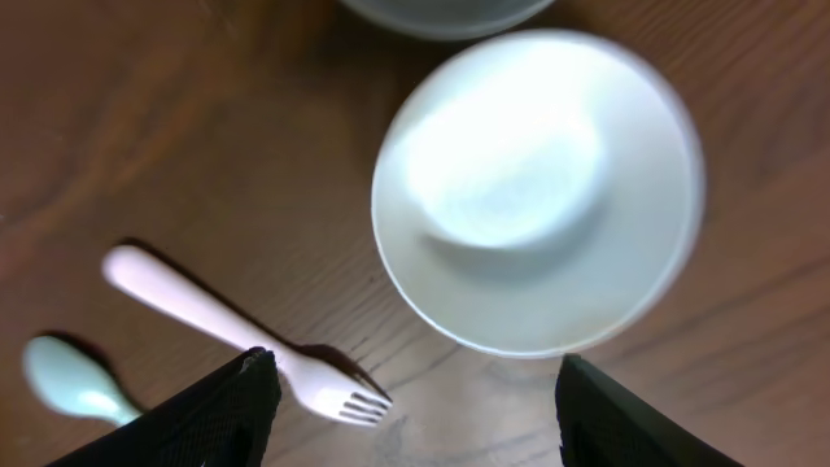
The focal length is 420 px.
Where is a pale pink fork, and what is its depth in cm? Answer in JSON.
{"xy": [222, 330], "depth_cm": 21.1}
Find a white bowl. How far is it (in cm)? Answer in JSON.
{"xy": [538, 188], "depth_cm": 19.8}
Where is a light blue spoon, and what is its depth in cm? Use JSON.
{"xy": [65, 380], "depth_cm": 21.5}
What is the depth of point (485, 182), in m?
0.197
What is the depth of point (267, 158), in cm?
19.9
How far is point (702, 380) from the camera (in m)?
0.219
